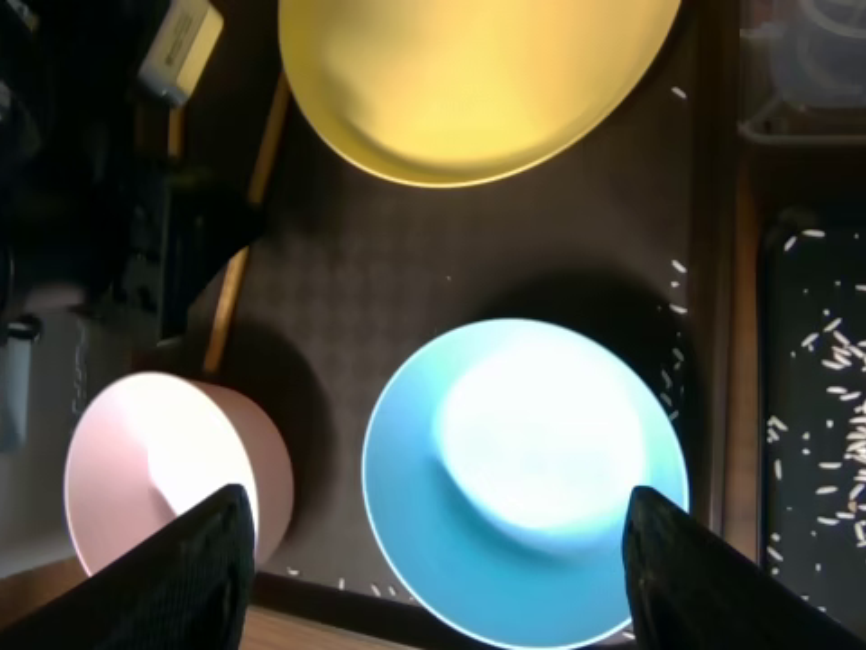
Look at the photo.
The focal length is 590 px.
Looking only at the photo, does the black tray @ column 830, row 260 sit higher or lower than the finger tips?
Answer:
Higher.
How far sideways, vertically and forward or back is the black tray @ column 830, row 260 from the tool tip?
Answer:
14.8 cm right, then 0.2 cm up, then 13.5 cm forward.
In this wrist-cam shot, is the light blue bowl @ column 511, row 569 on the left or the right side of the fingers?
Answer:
Right.
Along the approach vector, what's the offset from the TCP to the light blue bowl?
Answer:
Roughly 10.9 cm.
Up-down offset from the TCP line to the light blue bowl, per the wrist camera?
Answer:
12.5 cm down.
